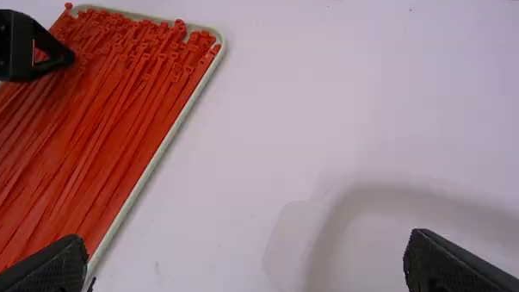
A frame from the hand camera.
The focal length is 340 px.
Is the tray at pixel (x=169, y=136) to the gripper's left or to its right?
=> I'd say left.
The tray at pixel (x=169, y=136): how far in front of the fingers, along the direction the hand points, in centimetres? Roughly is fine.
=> That'd be 22 centimetres.
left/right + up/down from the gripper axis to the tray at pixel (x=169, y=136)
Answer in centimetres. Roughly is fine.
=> Move 7 centimetres left and 8 centimetres down.
